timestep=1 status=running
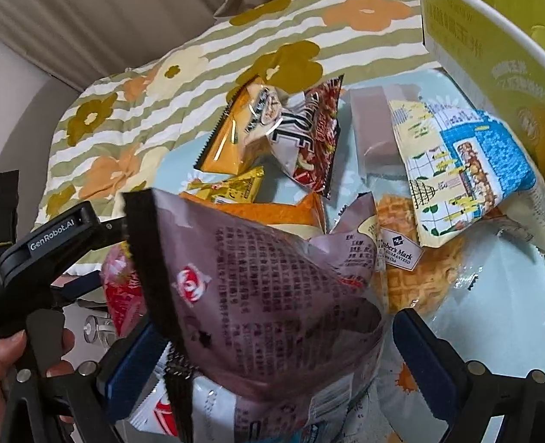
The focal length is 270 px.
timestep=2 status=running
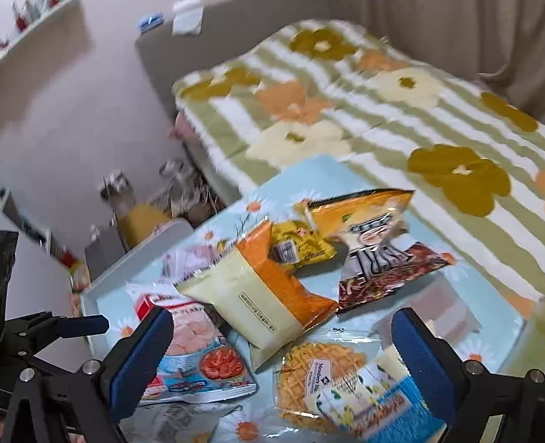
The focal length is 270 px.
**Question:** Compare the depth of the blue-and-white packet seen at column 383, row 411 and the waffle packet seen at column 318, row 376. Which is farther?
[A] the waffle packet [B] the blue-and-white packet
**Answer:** [A]

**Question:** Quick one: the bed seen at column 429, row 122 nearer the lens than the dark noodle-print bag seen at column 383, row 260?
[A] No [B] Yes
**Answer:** [A]

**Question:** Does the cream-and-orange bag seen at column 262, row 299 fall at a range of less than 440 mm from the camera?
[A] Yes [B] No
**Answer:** [A]

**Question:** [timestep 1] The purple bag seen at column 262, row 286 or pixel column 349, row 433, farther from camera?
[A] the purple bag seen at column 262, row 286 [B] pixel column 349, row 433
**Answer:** [B]

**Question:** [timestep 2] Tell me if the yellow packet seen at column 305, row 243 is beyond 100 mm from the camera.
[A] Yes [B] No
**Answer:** [A]

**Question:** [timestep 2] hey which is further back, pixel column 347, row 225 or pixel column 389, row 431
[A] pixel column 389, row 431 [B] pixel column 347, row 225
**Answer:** [B]

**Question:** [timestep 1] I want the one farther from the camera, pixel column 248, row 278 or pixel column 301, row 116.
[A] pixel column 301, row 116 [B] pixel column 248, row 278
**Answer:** [A]

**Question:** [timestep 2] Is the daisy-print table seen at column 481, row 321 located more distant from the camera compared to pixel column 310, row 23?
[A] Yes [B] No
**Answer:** [B]

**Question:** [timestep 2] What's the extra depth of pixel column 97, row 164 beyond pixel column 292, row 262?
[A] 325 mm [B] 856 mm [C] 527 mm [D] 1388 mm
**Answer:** [B]

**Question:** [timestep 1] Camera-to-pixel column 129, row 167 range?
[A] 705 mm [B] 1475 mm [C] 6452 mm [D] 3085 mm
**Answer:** [A]

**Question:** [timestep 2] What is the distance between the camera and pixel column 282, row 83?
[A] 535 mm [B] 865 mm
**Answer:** [B]

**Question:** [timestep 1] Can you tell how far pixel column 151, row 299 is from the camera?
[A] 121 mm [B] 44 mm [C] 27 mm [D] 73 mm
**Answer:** [D]

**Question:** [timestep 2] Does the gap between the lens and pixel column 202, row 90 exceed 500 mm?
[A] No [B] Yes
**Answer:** [B]

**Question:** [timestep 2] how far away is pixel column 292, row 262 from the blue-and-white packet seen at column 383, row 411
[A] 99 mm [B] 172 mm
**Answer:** [B]

